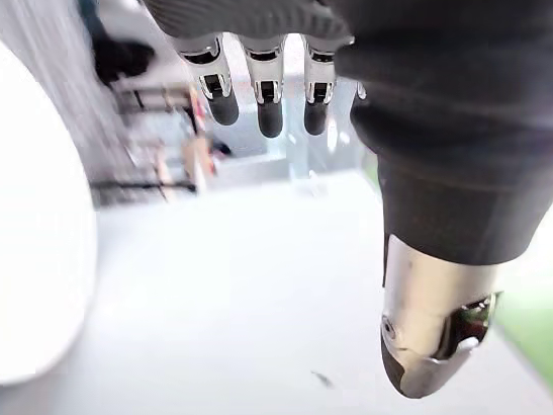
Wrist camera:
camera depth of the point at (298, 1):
2.7 inches.
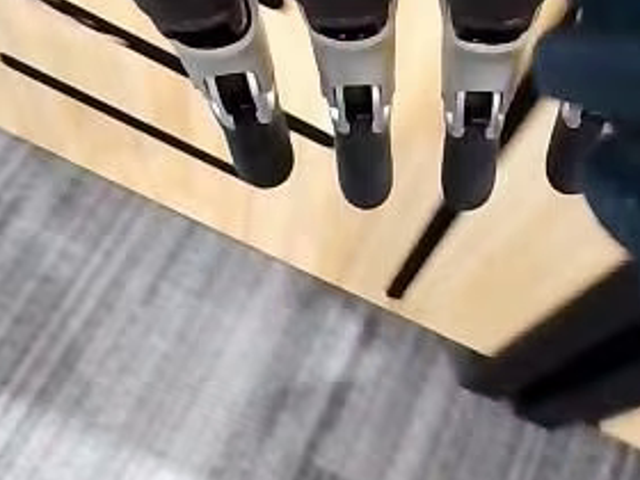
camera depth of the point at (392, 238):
24.4 inches.
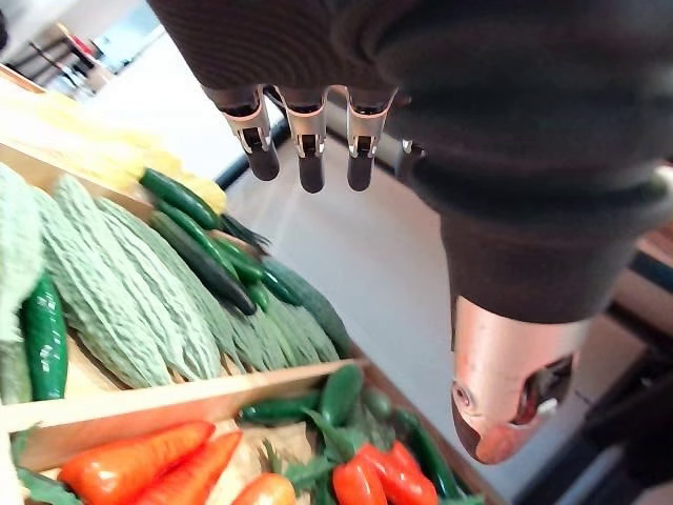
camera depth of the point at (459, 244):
3.3 inches.
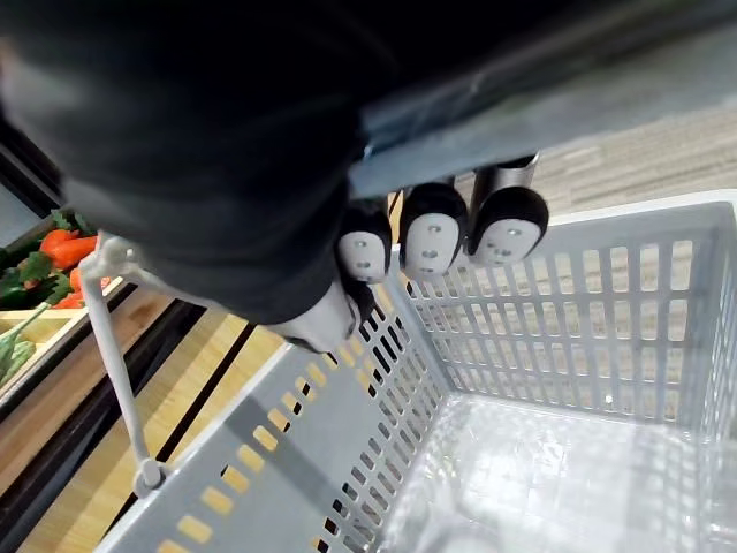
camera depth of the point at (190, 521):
7.1 inches.
